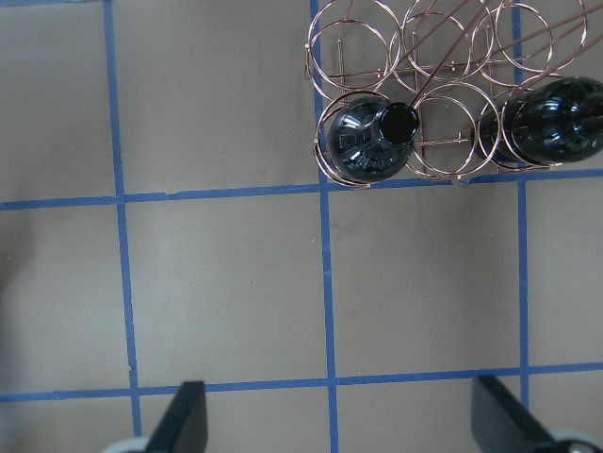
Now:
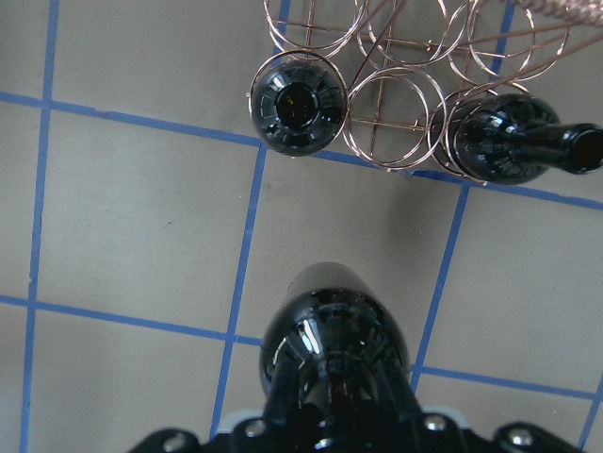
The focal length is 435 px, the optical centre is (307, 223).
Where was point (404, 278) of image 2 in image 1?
[487, 283]
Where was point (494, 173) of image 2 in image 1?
[562, 152]
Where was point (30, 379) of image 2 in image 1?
out of view
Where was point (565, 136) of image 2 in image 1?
out of view
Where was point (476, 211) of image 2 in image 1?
[538, 203]
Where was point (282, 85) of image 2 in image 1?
[356, 120]
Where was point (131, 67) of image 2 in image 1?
[191, 148]
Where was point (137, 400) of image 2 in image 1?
out of view
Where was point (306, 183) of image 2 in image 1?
[371, 214]
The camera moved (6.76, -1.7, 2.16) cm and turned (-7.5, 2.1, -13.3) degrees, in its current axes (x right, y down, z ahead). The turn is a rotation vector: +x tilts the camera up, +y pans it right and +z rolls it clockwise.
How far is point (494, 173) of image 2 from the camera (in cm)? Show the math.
In image 1: (562, 152)
Lens distortion: small
Corrected for the turn = (562, 152) rotated by (7.5, -2.1, 13.3) degrees = (562, 154)
Disparity in x = 562 − 494 = 68 px
Pixels from centre = 562 − 307 = 255 px
Depth = (focal length × move right − pixels from centre × move ahead) ÷ disparity = (435 × 6.76 − 255 × 2.16) ÷ 68 = (2940.6 − 550.8) ÷ 68 = 2389.8 ÷ 68 = 35.1 cm
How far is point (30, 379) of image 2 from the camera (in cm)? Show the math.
In image 1: out of view, so can't triangulate
Estimated depth ≈ 55.3 cm
